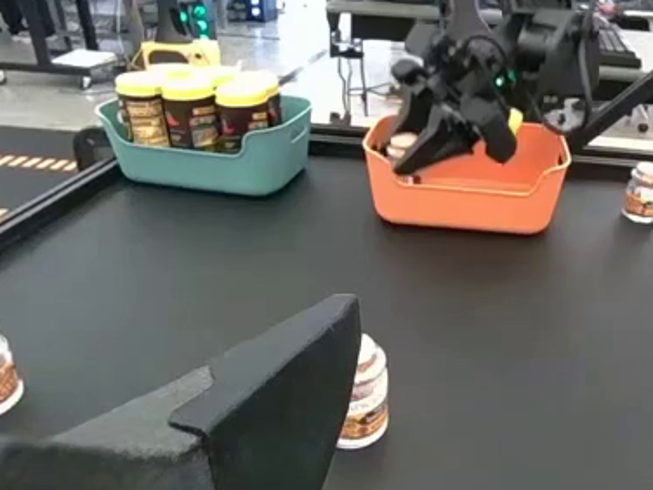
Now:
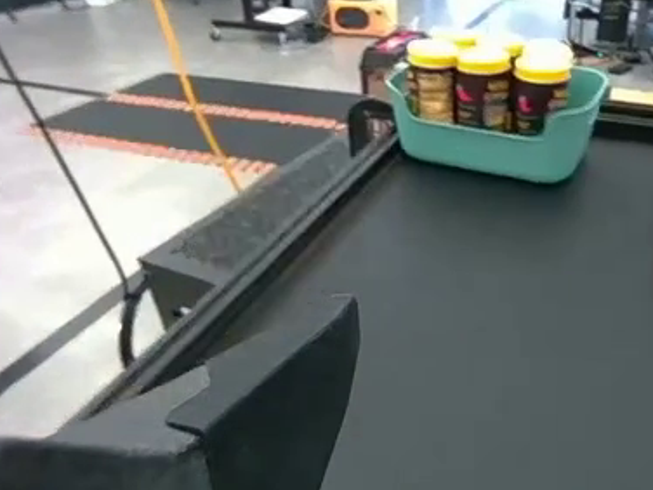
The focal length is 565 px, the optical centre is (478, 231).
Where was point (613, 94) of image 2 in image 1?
[354, 121]
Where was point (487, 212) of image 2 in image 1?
[190, 222]
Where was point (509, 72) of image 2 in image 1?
[211, 98]
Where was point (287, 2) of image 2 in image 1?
[92, 45]
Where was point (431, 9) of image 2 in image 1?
[260, 53]
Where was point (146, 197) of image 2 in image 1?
out of view
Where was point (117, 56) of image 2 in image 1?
out of view
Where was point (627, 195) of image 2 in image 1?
[329, 201]
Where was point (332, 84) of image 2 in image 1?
hidden
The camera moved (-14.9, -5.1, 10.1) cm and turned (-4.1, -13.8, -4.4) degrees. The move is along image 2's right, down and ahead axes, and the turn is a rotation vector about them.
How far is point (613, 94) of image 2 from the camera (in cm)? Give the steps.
In image 1: (354, 121)
Lens distortion: small
Corrected for the turn = (354, 121) rotated by (4.1, 13.8, 4.4) degrees = (501, 77)
Parallax in x = 501 - 613 = -112 px
Pixels from centre = 501 - 478 = 23 px
Depth = (focal length * move right - pixels from centre * move ahead) / parallax = (565 * (-14.9) - 23 * 10.1) / (-112) = (-8418.5 - 232.3) / (-112) = -8650.8 / (-112) = 77.2 cm
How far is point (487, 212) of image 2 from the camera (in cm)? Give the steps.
In image 1: (190, 222)
Lens distortion: small
Corrected for the turn = (190, 222) rotated by (4.1, 13.8, 4.4) degrees = (347, 168)
Parallax in x = 347 - 487 = -140 px
Pixels from centre = 347 - 478 = -131 px
Depth = (focal length * move right - pixels from centre * move ahead) / parallax = (565 * (-14.9) - (-131) * 10.1) / (-140) = (-8418.5 - (-1323.1)) / (-140) = -7095.4 / (-140) = 50.7 cm
